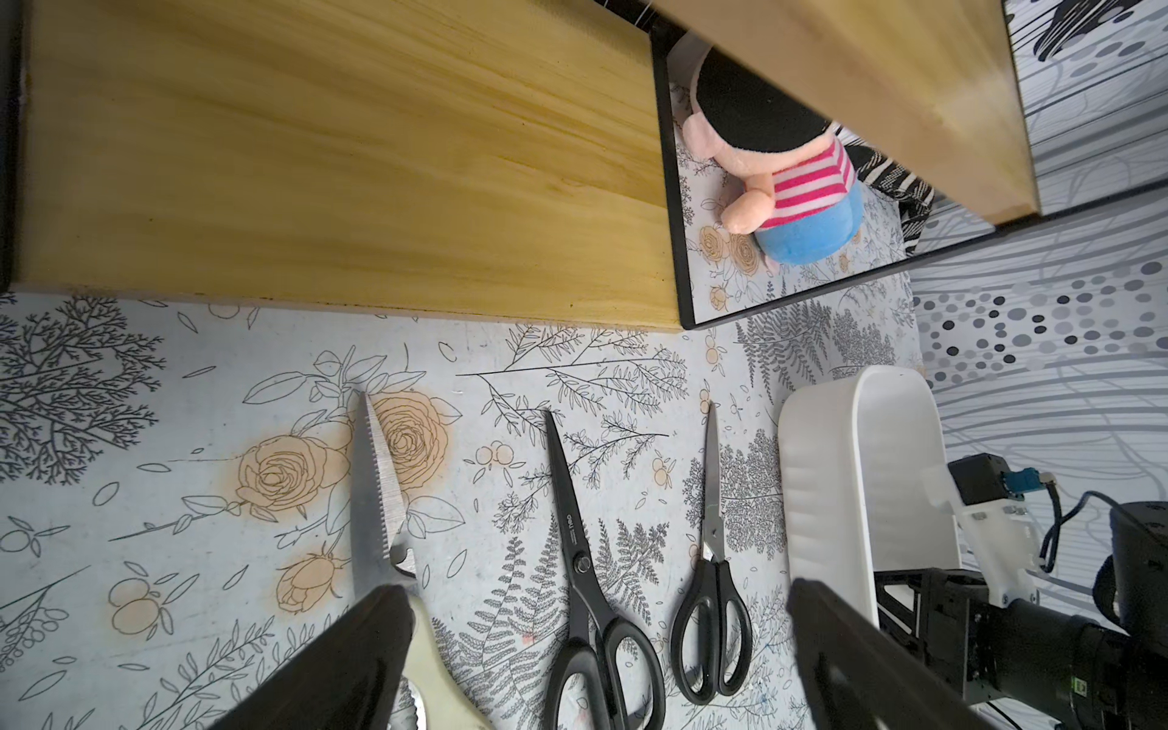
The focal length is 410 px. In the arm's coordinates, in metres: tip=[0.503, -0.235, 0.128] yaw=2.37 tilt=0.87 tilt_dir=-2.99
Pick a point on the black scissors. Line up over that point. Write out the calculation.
Black scissors: at (578, 660)
Where the gripper would land: (446, 529)
Offset right in the picture ≈ 0.066 m
Offset up in the picture ≈ -0.063 m
Picture right, in the arm's axes = (cos(yaw), sin(yaw)) = (cos(2.37), sin(2.37)) = (-0.717, 0.697)
Picture up, in the arm's axes = (-sin(yaw), cos(yaw)) = (-0.697, -0.717)
Move = offset right × picture right + offset up × picture up = 0.066 × (-0.717, 0.697) + (-0.063) × (-0.697, -0.717) = (-0.003, 0.091) m
New position = tip + move = (0.503, -0.235) + (-0.003, 0.091) = (0.500, -0.144) m
Distance to move = √((-0.003)² + 0.091²) = 0.091 m
Lined up before moving (within 0.02 m)? 0.091 ≥ 0.02, so no
